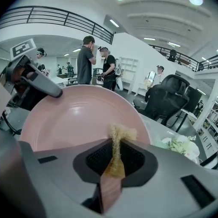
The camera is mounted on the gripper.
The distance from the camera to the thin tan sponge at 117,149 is 4.0 inches.
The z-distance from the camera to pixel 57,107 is 5.1 inches.
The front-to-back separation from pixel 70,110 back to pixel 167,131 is 8.6 inches.
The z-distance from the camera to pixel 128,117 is 5.2 inches.
